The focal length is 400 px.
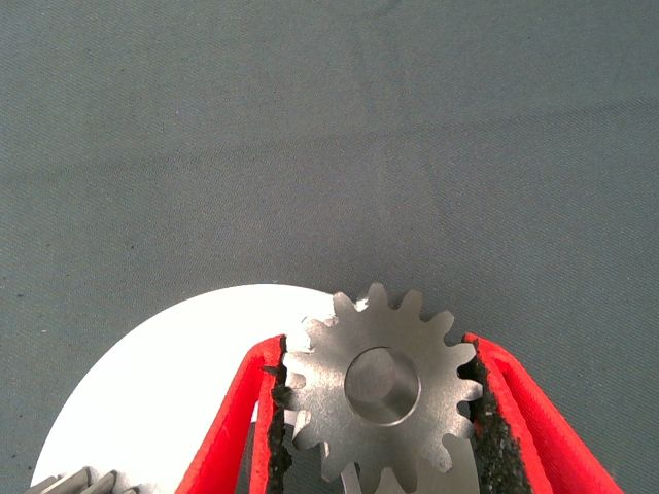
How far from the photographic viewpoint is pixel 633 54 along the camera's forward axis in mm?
179

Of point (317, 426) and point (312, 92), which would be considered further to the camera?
point (312, 92)

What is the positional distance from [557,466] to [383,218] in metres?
0.100

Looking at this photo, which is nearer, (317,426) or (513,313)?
(317,426)

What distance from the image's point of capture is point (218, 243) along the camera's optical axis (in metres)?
0.144

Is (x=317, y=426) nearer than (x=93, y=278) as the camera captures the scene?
Yes

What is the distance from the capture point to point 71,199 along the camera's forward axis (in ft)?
0.464

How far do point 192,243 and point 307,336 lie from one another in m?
0.079

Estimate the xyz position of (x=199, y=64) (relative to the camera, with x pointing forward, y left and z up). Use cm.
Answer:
(15.6, 5.3, 7.3)

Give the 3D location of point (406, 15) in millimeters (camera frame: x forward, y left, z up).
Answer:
(170, -30, 101)

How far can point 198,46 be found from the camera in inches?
6.19

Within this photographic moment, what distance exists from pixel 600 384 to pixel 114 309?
17.8 cm

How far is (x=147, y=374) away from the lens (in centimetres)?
12.6

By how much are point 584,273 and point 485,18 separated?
0.117 meters

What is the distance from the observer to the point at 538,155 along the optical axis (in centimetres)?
16.4

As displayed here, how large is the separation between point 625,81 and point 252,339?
19.2 centimetres

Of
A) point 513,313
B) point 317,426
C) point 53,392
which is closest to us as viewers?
point 317,426

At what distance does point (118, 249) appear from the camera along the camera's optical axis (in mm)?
140

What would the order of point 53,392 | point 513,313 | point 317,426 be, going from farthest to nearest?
point 513,313
point 53,392
point 317,426

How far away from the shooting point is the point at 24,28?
0.499 ft

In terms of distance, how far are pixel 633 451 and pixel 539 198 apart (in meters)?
0.100

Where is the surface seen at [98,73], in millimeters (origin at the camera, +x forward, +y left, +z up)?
(151, 90, 68)

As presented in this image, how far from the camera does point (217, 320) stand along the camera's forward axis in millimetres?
131
